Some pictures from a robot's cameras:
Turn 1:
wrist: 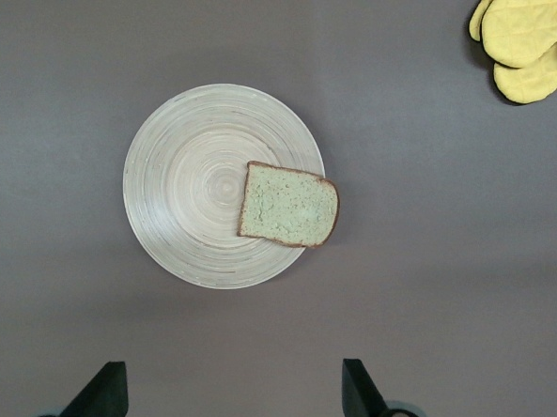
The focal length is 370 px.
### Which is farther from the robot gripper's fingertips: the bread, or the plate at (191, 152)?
The plate.

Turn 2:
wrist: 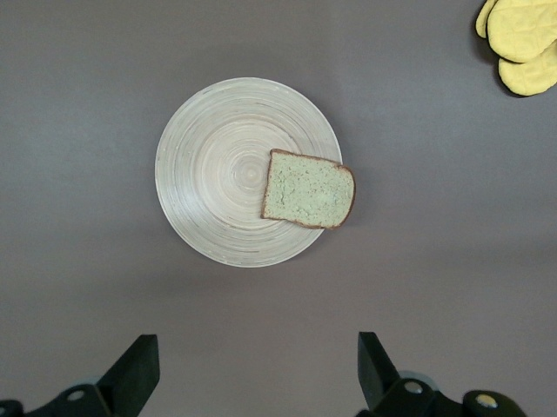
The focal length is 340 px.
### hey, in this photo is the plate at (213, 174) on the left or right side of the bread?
Left.

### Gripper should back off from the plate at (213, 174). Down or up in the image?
Down.

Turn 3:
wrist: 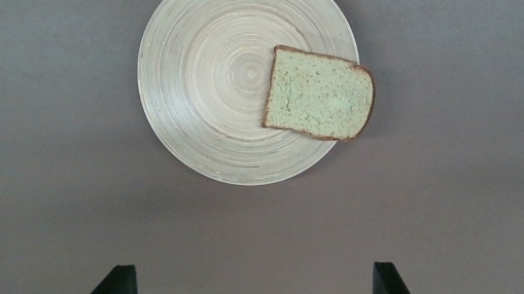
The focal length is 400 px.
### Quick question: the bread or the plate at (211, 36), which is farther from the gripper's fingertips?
The plate.

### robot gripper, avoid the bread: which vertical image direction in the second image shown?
Down.

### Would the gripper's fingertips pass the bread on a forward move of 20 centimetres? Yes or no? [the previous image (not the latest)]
No.

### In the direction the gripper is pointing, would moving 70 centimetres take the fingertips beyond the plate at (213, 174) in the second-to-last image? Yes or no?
Yes.

